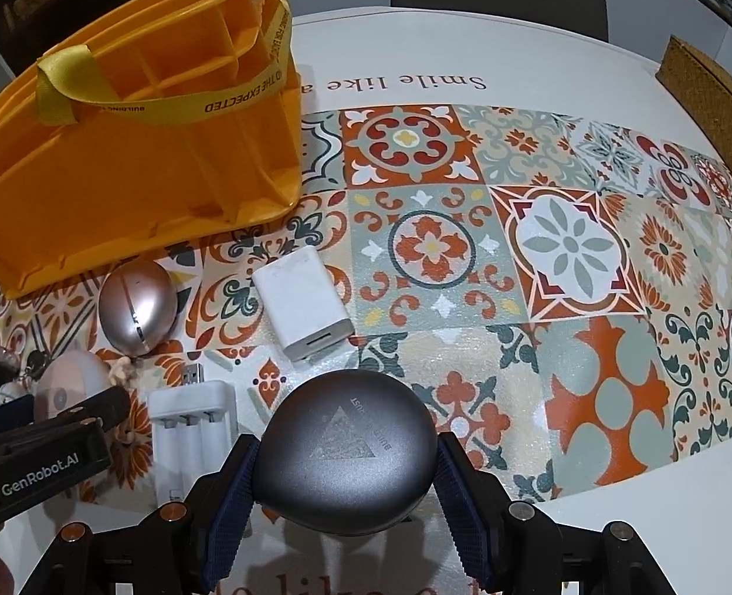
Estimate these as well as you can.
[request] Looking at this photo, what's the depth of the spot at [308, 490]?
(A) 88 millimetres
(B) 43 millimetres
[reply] A
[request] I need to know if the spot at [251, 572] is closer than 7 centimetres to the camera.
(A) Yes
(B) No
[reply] B
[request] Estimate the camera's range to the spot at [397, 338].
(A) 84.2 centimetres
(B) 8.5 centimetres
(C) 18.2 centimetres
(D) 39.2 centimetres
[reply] C
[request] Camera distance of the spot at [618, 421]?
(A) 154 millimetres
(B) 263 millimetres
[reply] A
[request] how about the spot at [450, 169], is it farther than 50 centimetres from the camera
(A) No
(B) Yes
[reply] A
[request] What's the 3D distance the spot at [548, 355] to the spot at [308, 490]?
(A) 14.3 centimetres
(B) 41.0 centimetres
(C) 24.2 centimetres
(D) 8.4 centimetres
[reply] A
